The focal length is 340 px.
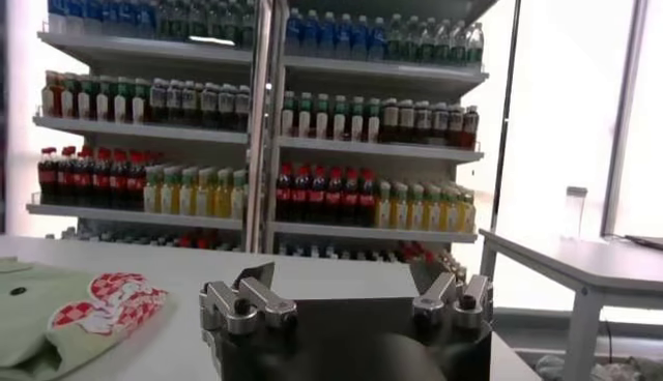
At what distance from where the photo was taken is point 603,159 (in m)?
2.04

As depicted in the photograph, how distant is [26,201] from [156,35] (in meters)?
1.42

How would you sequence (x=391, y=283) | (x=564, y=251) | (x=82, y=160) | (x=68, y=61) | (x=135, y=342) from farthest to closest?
(x=68, y=61) → (x=82, y=160) → (x=564, y=251) → (x=391, y=283) → (x=135, y=342)

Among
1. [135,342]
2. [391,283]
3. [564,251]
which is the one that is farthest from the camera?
[564,251]

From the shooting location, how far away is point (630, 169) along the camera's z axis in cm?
205.3

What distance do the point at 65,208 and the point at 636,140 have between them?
2.98 m

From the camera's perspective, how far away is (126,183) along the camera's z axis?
4.614ft

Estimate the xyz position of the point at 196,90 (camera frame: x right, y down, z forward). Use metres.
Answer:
(-0.576, -0.430, 1.416)

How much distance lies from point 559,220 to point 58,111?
8.622ft

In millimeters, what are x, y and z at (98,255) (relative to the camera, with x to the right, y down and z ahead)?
(-445, 114, 641)

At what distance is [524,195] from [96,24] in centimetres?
230.7

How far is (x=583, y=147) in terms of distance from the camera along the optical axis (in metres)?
2.02

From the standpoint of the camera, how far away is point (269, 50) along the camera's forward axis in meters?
1.31

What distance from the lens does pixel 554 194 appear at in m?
2.04

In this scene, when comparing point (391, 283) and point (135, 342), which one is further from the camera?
point (391, 283)

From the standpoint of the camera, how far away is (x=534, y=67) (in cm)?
194.3

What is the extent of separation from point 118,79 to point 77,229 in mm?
781

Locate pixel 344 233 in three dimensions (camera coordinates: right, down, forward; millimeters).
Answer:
(37, 161, 1426)

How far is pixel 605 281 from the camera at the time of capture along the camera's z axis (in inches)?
30.09

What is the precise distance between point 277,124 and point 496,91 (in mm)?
1268

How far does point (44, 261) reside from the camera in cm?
59.0

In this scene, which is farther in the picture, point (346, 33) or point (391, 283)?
point (346, 33)

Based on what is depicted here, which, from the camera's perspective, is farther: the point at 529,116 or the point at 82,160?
the point at 529,116
